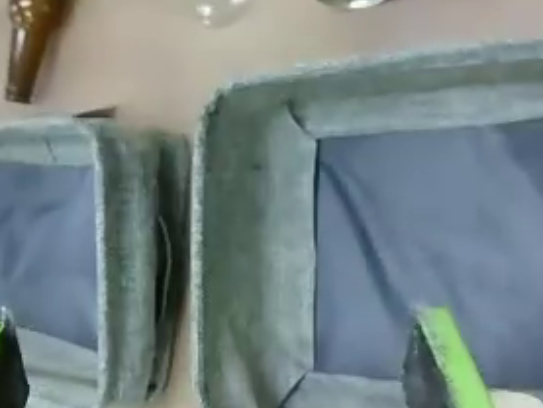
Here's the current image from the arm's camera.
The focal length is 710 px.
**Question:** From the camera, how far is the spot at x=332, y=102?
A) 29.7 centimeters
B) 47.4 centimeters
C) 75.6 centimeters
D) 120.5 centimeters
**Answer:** B

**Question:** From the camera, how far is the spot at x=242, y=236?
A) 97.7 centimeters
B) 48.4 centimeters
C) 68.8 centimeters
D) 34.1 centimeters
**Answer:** B

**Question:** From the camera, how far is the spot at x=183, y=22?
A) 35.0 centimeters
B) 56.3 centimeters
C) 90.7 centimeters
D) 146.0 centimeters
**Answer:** B

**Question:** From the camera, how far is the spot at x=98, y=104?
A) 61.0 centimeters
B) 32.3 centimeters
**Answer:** A

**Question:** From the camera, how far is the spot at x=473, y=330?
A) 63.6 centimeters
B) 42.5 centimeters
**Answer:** B

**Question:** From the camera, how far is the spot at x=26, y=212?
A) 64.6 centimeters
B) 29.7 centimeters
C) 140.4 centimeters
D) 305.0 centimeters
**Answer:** A

